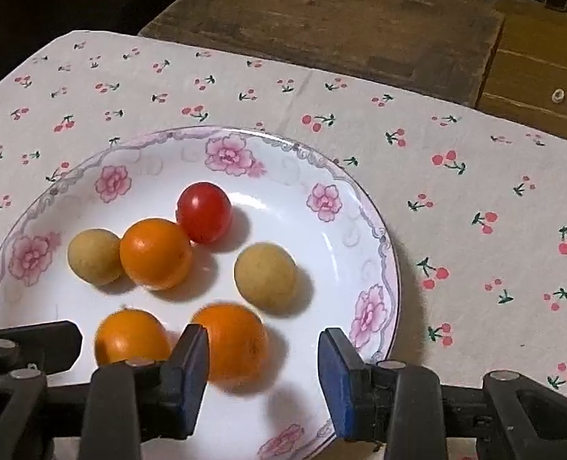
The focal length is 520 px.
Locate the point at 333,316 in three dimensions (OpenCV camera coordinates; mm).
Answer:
(22, 37, 221)

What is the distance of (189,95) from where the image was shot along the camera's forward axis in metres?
0.337

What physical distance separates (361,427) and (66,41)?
41.2 centimetres

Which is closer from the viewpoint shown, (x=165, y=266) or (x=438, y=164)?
(x=165, y=266)

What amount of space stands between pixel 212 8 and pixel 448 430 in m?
0.408

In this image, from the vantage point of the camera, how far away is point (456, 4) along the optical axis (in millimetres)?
396

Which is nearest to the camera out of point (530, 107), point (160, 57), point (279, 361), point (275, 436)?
point (275, 436)

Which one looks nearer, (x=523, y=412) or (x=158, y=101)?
(x=523, y=412)

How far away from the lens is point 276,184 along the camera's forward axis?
0.259 metres

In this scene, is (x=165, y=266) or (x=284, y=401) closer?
(x=284, y=401)

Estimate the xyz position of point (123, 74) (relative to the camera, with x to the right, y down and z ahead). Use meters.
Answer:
(-0.116, -0.114, 0.358)

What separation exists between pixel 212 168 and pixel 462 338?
0.491 feet

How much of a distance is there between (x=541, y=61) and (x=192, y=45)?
0.631m

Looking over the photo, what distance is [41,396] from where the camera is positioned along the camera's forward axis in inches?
3.16

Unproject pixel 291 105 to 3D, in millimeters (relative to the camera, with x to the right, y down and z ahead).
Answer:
(5, -77, 316)

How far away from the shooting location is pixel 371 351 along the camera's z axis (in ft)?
0.623

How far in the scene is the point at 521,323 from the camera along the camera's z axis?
8.68 inches

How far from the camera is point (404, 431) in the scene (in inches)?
2.92

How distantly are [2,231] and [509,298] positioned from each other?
277 millimetres

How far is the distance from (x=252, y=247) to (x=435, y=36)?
251mm

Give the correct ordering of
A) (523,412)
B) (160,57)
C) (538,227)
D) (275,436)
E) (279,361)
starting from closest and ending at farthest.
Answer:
(523,412) → (275,436) → (279,361) → (538,227) → (160,57)

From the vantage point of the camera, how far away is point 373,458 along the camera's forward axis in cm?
19.4

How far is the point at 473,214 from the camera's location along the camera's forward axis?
0.259 m
